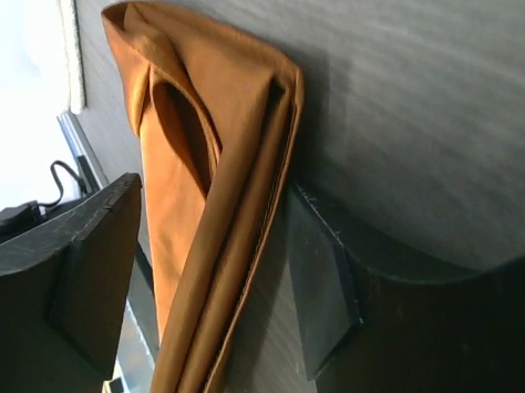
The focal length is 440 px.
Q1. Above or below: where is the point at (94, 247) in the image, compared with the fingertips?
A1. below

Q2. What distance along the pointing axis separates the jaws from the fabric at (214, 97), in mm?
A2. approx. 24 mm

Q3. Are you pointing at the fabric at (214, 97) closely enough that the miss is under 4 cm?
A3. yes

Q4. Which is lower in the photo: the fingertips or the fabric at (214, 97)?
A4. the fingertips

